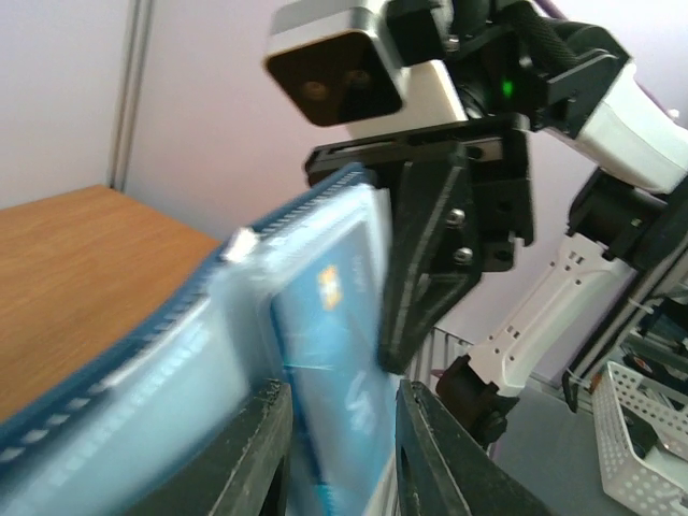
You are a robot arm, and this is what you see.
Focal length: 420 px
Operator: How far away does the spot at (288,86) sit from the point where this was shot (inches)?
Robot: Around 6.0 in.
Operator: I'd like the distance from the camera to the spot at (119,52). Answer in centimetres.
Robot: Somewhere near 76.3 cm.
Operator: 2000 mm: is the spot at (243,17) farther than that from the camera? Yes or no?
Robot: no
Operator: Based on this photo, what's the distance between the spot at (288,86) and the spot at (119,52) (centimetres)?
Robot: Approximately 78.6 cm.
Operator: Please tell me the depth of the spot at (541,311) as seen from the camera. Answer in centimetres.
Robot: 45.8 cm from the camera.
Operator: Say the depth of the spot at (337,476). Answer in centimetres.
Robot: Somewhere near 11.1 cm.
